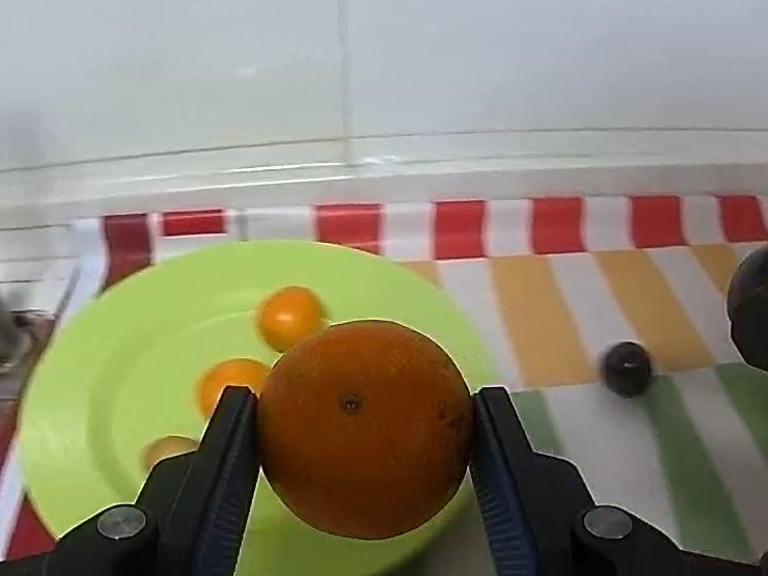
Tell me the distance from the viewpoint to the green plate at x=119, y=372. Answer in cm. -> Approx. 30.1 cm
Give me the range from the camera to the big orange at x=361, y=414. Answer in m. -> Approx. 0.105 m
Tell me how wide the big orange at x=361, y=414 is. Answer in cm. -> Approx. 3.8 cm
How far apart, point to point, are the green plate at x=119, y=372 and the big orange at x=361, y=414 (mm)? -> Approx. 233 mm
